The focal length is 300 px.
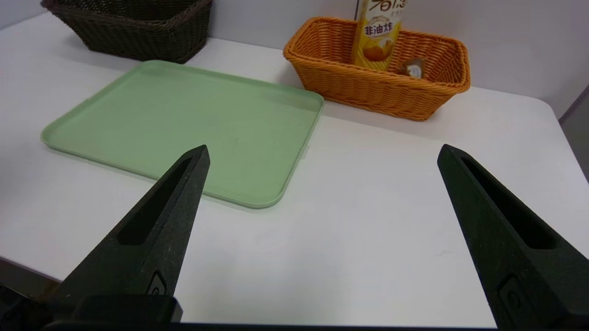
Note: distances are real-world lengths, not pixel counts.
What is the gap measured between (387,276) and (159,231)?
0.959ft

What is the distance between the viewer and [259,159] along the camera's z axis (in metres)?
0.43

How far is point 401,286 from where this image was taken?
0.31 metres

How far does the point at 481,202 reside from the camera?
89mm

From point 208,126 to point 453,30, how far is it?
1.540ft

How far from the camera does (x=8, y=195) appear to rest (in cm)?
37.5

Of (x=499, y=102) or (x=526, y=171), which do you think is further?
(x=499, y=102)

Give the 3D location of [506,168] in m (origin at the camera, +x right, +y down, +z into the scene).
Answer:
(0.309, 0.002, 0.436)

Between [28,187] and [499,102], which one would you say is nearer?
[28,187]

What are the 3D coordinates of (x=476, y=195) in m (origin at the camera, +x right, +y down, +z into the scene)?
(0.056, 0.009, 0.092)

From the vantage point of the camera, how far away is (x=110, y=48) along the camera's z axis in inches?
24.24

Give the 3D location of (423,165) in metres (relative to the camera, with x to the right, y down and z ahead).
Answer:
(0.184, -0.003, 0.434)

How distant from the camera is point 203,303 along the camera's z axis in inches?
11.52

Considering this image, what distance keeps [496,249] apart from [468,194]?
0.02m

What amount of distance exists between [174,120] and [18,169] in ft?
0.70

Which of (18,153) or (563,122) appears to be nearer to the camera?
(18,153)

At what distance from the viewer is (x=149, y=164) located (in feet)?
1.36

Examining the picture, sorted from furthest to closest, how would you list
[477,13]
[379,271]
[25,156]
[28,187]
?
[477,13] → [25,156] → [28,187] → [379,271]

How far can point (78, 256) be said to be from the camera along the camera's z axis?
0.32 m

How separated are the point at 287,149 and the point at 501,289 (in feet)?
1.24

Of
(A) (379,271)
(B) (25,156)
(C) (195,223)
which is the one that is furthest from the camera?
(B) (25,156)

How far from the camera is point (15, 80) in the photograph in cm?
55.5
